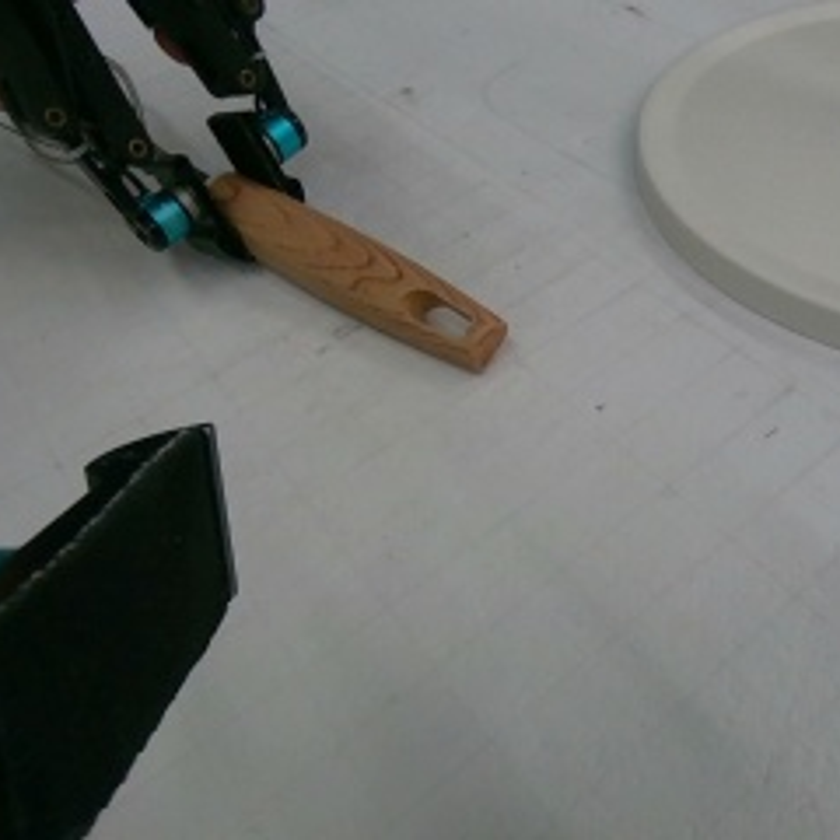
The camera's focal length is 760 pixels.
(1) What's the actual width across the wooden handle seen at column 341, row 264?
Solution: Probably around 2.3 centimetres.
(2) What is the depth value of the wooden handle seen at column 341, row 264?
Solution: Maybe 22.7 centimetres.
